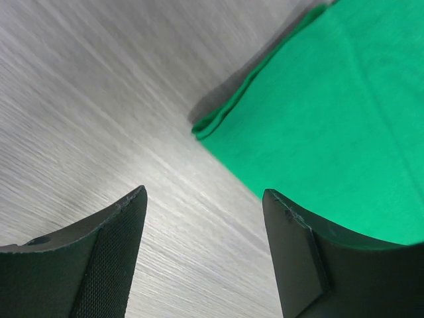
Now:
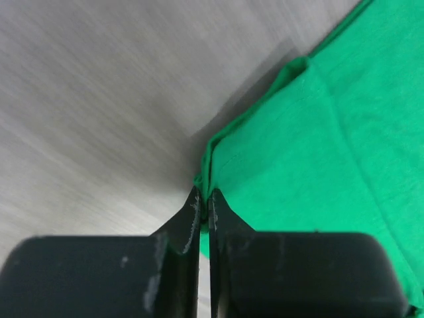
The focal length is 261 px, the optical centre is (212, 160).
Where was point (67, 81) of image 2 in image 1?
[152, 18]
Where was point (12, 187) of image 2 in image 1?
[107, 100]
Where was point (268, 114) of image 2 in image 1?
[298, 53]
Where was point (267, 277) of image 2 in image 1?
on the gripper
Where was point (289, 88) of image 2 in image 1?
[316, 30]
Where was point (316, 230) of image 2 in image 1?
[338, 169]
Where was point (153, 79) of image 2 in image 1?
[211, 19]
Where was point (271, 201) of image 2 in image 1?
[298, 134]
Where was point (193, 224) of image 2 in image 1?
on the gripper
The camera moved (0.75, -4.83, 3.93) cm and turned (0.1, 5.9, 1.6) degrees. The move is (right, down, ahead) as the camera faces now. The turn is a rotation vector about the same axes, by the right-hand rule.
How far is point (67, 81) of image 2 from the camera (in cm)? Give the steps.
Match in image 1: (152, 18)
Lens distortion: small
Without the rotation = (152, 18) rotated by (-0.1, -5.9, -1.6) degrees = (119, 16)
Shift in y = 16 − 81 = -65 px
Pixels from centre = 16 − 160 = -144 px
Depth = (focal length × move down − pixels from centre × move ahead) / shift = (261 × (-4.83) − (-144) × 3.93) / (-65) = (-1260.63 − (-565.92)) / (-65) = -694.71 / (-65) = 10.7 cm
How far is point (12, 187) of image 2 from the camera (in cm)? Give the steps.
Match in image 1: (107, 100)
Lens distortion: small
Without the rotation = (107, 100) rotated by (-0.1, -5.9, -1.6) degrees = (73, 101)
Shift in y = 101 − 187 = -86 px
Pixels from centre = 101 − 160 = -59 px
Depth = (focal length × move down − pixels from centre × move ahead) / shift = (261 × (-4.83) − (-59) × 3.93) / (-86) = (-1260.63 − (-231.87)) / (-86) = -1028.76 / (-86) = 12.0 cm
